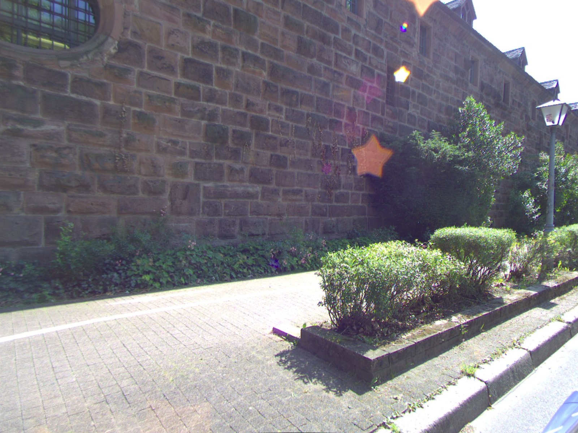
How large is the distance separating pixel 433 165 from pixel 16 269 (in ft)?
34.3

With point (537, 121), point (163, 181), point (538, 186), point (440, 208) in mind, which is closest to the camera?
point (163, 181)

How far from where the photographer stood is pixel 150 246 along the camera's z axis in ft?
21.5

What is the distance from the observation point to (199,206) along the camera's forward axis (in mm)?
7642

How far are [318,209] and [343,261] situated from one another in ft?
6.98

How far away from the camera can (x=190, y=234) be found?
7.52 m

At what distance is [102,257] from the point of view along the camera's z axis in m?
5.83

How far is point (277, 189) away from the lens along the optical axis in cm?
889

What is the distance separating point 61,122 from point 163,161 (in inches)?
68.7

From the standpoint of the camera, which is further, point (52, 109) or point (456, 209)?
point (456, 209)

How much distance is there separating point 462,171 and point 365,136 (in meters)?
3.27

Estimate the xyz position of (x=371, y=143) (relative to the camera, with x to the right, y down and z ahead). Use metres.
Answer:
(2.59, -2.20, 11.13)

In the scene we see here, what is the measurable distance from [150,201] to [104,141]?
1.29 metres

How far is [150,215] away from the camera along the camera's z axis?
275 inches

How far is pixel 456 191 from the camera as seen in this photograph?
1149cm

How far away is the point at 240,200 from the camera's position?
27.2 ft

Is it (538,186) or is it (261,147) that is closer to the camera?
(261,147)

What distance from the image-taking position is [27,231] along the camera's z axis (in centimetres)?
574

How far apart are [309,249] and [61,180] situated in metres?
4.86

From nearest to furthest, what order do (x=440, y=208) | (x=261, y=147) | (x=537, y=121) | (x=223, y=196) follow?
1. (x=223, y=196)
2. (x=261, y=147)
3. (x=440, y=208)
4. (x=537, y=121)

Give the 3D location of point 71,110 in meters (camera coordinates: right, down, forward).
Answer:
(-3.63, -1.71, 6.08)

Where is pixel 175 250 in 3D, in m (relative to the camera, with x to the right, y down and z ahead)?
(-2.03, 0.58, 6.48)

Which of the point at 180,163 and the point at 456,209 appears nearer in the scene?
the point at 180,163
